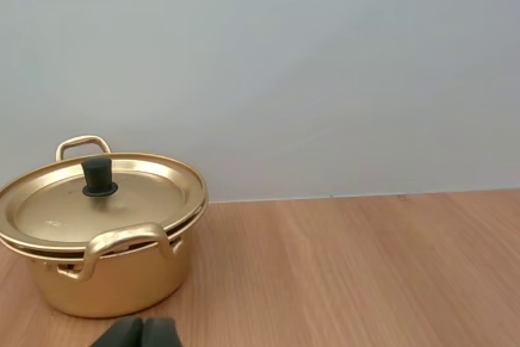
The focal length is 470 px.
**Please tell me the depth of the pot as seen from the camera. Report lengths in centimetres. Digits only.**
31.8

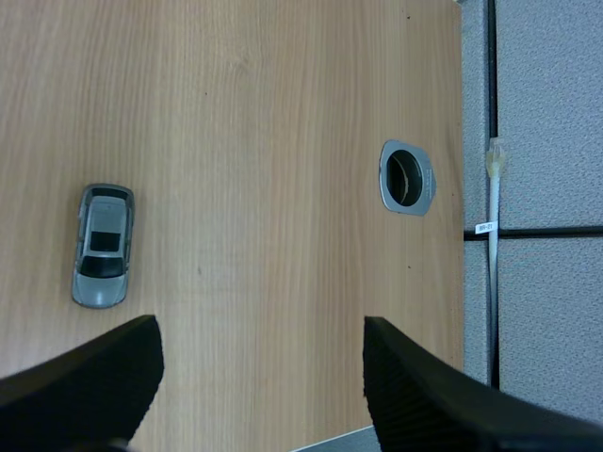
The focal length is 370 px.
**Please tell me the depth of the silver car as seen from the camera. Report lengths in centimetres. Digits only.**
19.1

